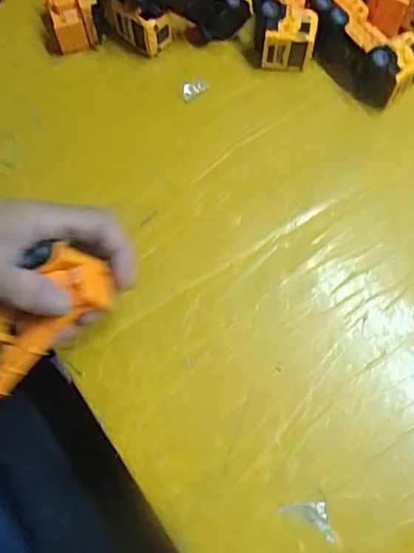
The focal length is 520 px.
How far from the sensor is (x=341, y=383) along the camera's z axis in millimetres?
363

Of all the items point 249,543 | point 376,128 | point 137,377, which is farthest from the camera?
point 376,128

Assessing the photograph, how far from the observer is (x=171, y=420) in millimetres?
357

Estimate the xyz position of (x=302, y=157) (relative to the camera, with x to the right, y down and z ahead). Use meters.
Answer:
(0.075, -0.090, 0.423)

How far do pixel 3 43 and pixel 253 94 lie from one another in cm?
21.3

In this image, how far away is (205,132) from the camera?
435 mm

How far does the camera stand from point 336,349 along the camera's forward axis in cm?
37.2

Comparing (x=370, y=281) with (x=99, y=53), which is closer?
(x=370, y=281)

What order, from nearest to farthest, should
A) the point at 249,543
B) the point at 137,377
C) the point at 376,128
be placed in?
the point at 249,543 < the point at 137,377 < the point at 376,128

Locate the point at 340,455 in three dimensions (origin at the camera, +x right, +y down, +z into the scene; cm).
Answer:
(9.4, 12.6, 34.6)

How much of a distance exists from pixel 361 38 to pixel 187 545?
0.38 metres

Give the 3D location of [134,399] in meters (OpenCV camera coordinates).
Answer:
(-0.052, 0.089, 0.362)

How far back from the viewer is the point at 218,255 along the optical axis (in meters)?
0.40

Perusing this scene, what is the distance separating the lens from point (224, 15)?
436mm

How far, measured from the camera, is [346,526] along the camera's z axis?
1.077ft

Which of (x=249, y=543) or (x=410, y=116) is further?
(x=410, y=116)

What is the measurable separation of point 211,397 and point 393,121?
26.0cm

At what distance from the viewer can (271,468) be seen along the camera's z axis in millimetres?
343

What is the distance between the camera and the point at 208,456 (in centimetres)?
34.7

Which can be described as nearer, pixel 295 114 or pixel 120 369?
pixel 120 369

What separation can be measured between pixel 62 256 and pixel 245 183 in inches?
6.59

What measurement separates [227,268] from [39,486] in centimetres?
23.2

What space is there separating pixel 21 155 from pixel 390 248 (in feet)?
0.97
